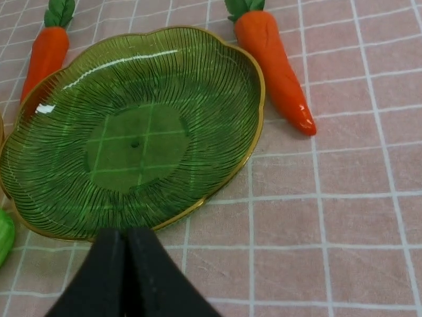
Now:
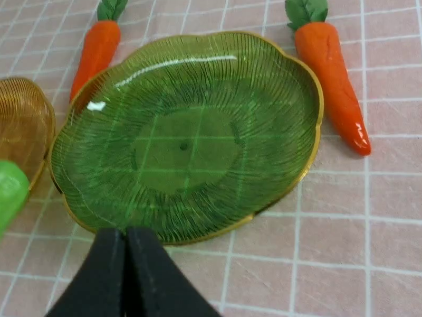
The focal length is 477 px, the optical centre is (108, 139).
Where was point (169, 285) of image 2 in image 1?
on the gripper
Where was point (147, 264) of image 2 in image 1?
on the gripper
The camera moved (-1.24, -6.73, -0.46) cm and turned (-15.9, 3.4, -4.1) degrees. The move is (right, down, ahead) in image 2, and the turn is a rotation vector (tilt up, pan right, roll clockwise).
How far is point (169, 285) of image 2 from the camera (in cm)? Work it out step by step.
Match in image 1: it moves with the camera, so can't triangulate
Depth ≈ 8.7 cm
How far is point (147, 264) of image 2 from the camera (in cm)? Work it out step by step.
Match in image 1: it moves with the camera, so can't triangulate
Depth ≈ 9.4 cm
